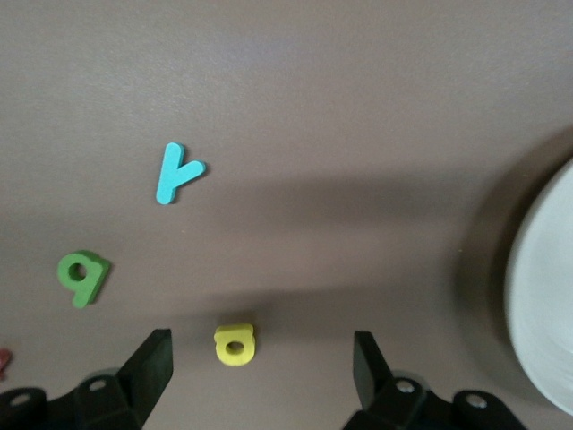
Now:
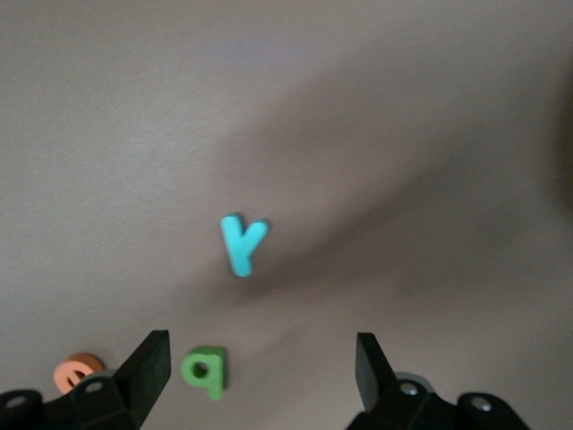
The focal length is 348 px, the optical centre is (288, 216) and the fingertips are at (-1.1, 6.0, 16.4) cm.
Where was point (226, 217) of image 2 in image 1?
[174, 143]
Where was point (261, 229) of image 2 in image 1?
[199, 170]
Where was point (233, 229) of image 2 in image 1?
[174, 158]
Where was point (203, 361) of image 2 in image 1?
[85, 265]
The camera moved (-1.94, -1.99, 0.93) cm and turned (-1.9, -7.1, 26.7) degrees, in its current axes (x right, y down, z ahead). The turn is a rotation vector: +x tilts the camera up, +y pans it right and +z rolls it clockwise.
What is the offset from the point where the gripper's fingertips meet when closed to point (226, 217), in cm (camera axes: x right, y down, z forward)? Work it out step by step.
Same point in image 1: (174, 143)
Lens distortion: small
Corrected for the turn = (174, 143) rotated by (1.9, 7.1, -26.7) degrees = (196, 182)
Parallax in y = 182 - 217 = -35 px
Pixels from centre = 182 - 216 = -34 px
Depth = (focal length × move down - pixels from centre × move ahead) / parallax = (348 × (-1.99) - (-34) × 0.93) / (-35) = (-692.52 - (-31.62)) / (-35) = -660.9 / (-35) = 18.9 cm
Right of the camera = (x - centre x) × depth / focal length = (226 - 288) × 18.9 / 348 = -3.4 cm
Down from the camera = (y - centre y) × depth / focal length = (217 - 216) × 18.9 / 348 = 0.1 cm
From the fingertips = (right, down, depth) - fingertips = (-3.4, 0.1, 18.9) - (-1.1, 6.0, 16.4) = (-2.3, -5.9, 2.5) cm
Between the fingers? no
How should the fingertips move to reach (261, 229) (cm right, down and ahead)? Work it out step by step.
Same point in image 1: (199, 170)
Lens distortion: small
Corrected for the turn = (199, 170) rotated by (1.9, 7.1, -26.7) degrees = (229, 194)
Parallax in y = 194 - 229 = -35 px
Pixels from centre = 194 - 216 = -22 px
Depth = (focal length × move down - pixels from centre × move ahead) / parallax = (348 × (-1.99) - (-22) × 0.93) / (-35) = (-692.52 - (-20.46)) / (-35) = -672.06 / (-35) = 19.2 cm
Right of the camera = (x - centre x) × depth / focal length = (261 - 288) × 19.2 / 348 = -1.5 cm
Down from the camera = (y - centre y) × depth / focal length = (229 - 216) × 19.2 / 348 = 0.7 cm
From the fingertips = (right, down, depth) - fingertips = (-1.5, 0.7, 19.2) - (-1.1, 6.0, 16.4) = (-0.4, -5.3, 2.8) cm
Between the fingers? no
